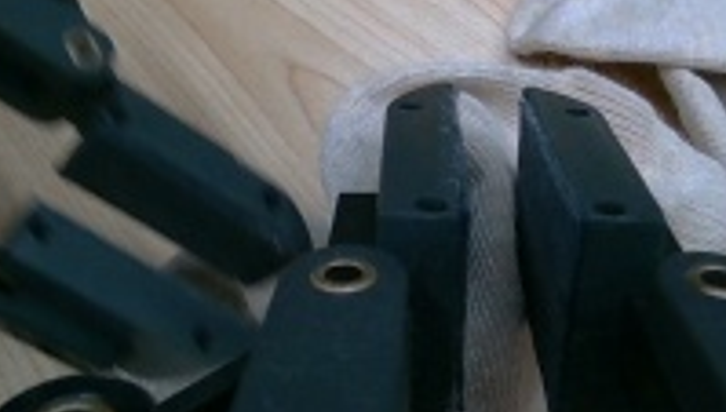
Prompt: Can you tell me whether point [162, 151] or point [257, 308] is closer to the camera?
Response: Point [162, 151]

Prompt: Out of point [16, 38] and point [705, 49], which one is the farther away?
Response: Point [705, 49]

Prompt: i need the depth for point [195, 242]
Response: 6 inches

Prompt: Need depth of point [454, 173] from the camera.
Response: 3 inches

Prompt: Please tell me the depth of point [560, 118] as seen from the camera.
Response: 4 inches

